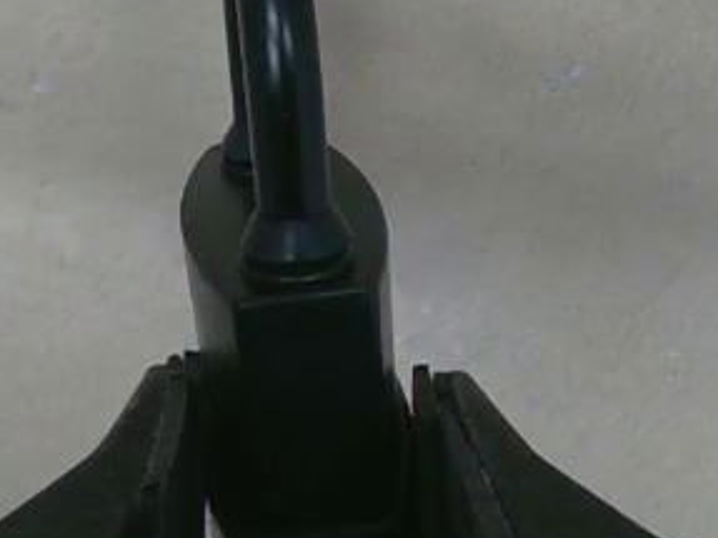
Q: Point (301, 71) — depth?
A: 11.2 cm
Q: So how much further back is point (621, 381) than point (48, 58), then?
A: 3.3 cm
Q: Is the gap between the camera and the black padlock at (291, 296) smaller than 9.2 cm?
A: no
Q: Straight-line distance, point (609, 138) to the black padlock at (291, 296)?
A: 9.8 cm
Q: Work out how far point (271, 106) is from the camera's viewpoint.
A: 11.2 cm
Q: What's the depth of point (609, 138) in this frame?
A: 19.5 cm
